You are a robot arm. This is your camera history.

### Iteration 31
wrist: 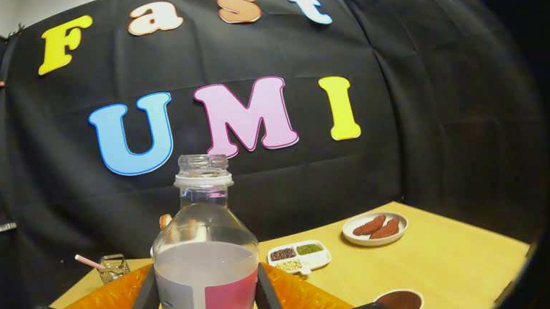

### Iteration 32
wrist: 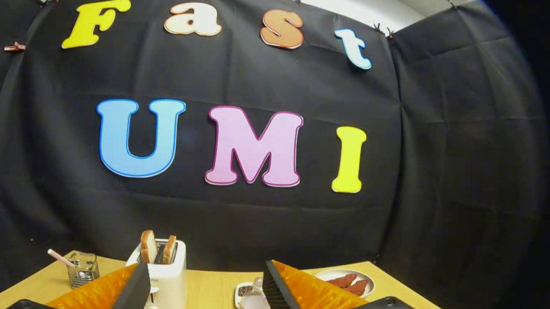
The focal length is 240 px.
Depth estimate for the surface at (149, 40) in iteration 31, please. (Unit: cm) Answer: 72.5 cm.
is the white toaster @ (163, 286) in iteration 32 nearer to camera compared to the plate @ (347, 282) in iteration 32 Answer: Yes
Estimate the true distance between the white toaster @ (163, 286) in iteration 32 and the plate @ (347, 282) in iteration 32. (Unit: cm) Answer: The distance is about 54.5 cm.
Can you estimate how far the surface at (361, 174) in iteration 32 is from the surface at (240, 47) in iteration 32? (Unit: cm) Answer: That's roughly 78.7 cm.
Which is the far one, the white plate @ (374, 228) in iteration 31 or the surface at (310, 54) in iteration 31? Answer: The surface at (310, 54) in iteration 31 is farther.
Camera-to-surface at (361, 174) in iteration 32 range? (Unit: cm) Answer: 101.2 cm, roughly.
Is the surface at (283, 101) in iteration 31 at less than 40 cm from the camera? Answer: No
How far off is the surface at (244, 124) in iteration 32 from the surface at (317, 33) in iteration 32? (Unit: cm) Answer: Straight line: 67.2 cm.
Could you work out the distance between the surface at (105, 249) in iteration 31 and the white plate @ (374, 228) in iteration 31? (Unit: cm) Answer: Close to 89.0 cm.
